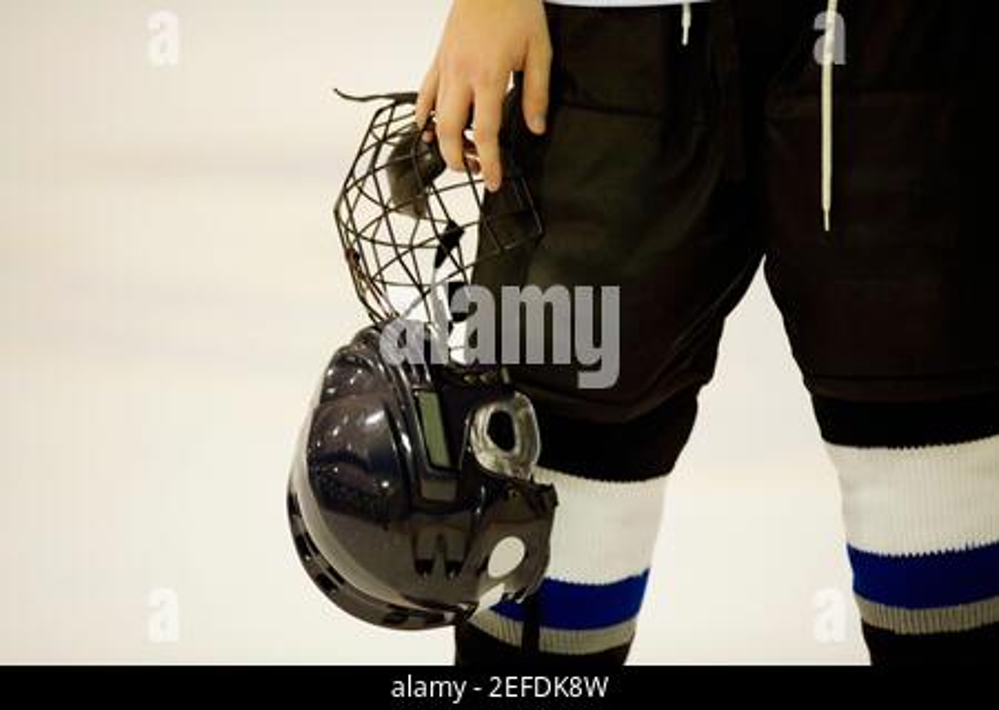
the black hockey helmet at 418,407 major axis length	0.40 m
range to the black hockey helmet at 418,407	1.99 m
